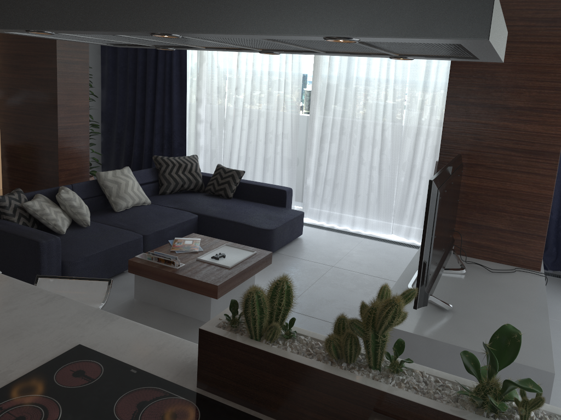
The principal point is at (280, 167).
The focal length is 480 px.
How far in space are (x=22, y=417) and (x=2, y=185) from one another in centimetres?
560

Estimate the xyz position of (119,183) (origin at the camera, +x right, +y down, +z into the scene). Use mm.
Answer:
(-1647, 170, 4958)

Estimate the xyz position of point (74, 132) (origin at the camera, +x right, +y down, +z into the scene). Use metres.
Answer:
(-2.46, -0.42, 5.78)

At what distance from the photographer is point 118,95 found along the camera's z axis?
7211 mm

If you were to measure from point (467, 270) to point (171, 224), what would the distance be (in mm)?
2690

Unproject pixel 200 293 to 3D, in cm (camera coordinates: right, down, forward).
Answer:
(-55, 88, 334)

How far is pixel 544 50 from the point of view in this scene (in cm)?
328

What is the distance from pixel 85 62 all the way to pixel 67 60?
267 millimetres

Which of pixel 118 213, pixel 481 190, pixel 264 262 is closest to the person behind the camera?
pixel 481 190

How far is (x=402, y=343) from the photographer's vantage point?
53.1 inches

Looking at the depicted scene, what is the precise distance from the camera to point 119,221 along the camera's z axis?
4.62 m

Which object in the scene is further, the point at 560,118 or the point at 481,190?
the point at 481,190

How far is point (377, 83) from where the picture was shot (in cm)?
550

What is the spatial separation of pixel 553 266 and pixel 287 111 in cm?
340

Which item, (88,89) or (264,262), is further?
(88,89)

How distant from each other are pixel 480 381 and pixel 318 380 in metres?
0.42

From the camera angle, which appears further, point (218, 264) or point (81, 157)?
point (81, 157)

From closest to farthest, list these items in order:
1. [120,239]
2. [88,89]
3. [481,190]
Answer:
[481,190], [120,239], [88,89]

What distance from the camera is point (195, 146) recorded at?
6.80m

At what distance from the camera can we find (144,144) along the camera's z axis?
23.2ft

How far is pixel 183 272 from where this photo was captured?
3456mm

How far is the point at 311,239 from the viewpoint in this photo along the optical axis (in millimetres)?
5412

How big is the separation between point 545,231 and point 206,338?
286cm
